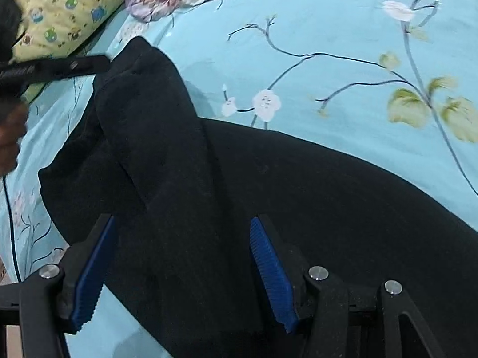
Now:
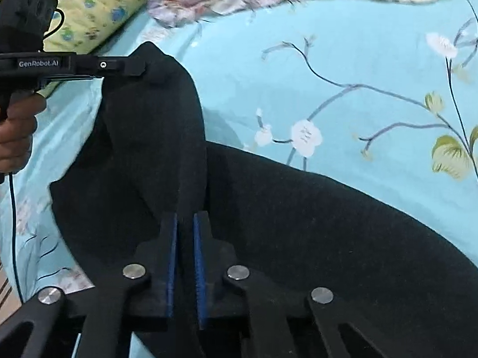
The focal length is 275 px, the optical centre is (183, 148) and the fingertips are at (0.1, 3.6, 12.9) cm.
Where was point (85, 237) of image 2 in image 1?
[75, 218]
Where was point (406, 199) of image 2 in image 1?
[363, 149]
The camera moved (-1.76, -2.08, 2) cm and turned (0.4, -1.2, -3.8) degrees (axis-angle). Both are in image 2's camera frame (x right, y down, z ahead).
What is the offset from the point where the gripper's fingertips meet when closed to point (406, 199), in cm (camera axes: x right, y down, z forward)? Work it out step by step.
Same point in image 1: (363, 149)
Lens distortion: too large to triangulate
Estimated depth ≈ 12.0 cm
Right of the camera ≈ 13.2 cm
Down from the camera ≈ 3.0 cm
Offset = (right, down, depth) - fingertips = (13.2, 3.0, 12.0) - (0.1, 3.6, 12.9) = (13.1, -0.6, -0.9) cm
Would closing now pinch that exact spot? no
